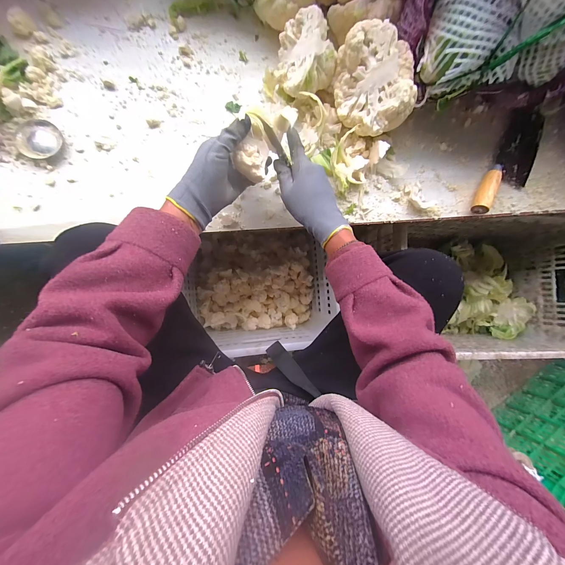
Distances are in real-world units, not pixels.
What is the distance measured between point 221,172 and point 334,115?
0.262 meters

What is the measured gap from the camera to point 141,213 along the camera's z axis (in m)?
0.287

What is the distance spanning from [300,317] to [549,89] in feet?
2.177

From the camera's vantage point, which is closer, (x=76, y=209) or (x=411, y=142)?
(x=76, y=209)

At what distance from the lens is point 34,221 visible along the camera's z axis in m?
0.393

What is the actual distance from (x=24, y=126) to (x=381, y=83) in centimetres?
56.9

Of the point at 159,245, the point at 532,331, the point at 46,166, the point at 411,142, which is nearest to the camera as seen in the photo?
the point at 159,245

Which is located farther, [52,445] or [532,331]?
[532,331]

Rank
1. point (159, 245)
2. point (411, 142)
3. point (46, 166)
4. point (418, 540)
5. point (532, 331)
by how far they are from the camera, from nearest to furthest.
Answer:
point (418, 540) → point (159, 245) → point (46, 166) → point (411, 142) → point (532, 331)

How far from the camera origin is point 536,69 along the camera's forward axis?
40.6 cm

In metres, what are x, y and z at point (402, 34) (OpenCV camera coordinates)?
(0.201, -0.414, 0.415)

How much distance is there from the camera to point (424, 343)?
0.274 metres

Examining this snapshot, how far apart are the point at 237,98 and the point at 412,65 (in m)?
0.295

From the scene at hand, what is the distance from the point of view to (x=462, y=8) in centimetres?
35.3

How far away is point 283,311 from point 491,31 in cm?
62.7

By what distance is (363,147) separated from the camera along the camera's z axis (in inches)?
18.16

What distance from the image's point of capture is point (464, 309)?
790 mm

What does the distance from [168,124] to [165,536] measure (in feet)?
1.711

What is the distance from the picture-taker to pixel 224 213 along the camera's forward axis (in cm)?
42.8

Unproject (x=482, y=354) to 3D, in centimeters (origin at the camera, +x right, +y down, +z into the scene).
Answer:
(45.7, 16.5, 57.0)

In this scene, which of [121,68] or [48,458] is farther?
[121,68]

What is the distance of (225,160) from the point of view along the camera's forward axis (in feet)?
1.045

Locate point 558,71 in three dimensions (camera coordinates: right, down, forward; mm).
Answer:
(440, -336, 397)
